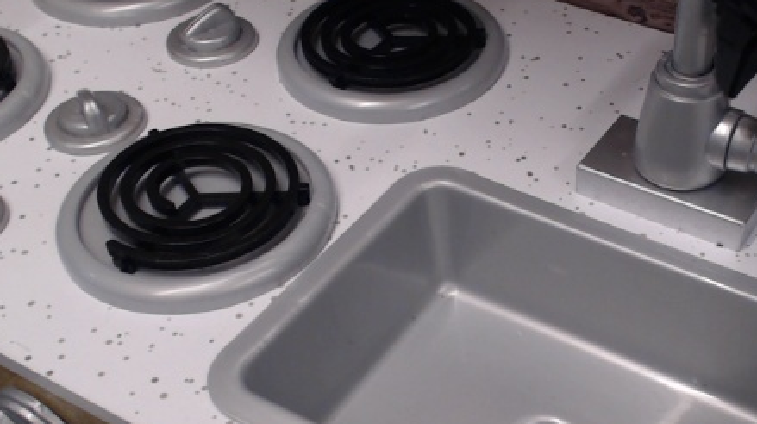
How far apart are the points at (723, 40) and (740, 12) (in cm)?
1.8
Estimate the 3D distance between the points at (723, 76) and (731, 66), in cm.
0.9
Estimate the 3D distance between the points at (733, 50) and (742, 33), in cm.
1.1
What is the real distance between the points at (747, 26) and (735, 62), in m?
0.022
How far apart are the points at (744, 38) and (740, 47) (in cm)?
0.5
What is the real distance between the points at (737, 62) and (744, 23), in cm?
2.2
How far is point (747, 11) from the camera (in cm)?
41.2
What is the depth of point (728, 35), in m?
0.425
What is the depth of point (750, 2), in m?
0.413
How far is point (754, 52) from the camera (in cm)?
44.3
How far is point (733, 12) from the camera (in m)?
0.414
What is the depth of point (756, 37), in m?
0.428
